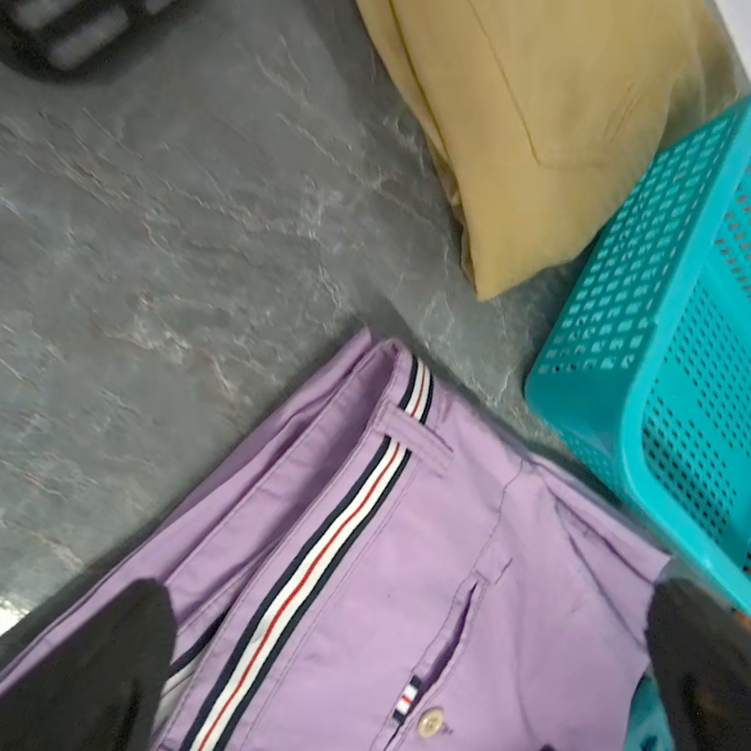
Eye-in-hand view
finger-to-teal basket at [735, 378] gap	17.5 in
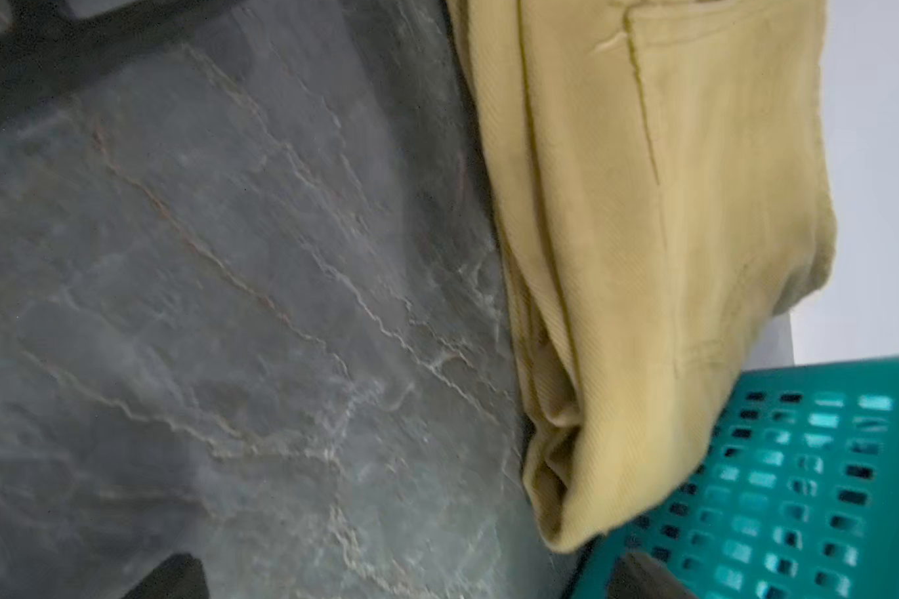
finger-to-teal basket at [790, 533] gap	6.4 in
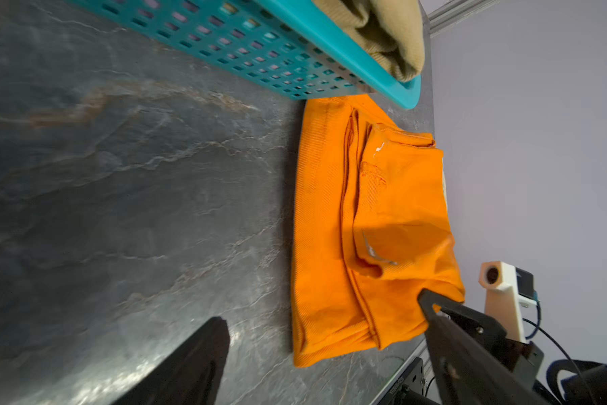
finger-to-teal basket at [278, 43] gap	5.3 in
